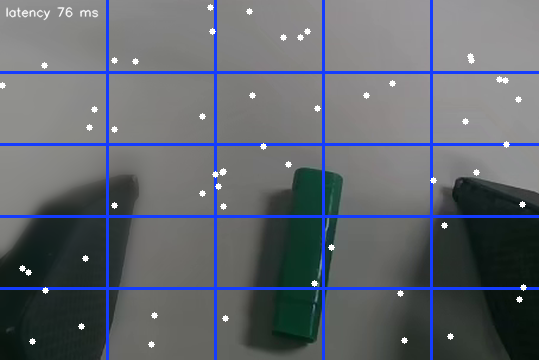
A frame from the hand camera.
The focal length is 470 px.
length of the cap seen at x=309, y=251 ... 32 mm.
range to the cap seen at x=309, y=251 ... 87 mm.
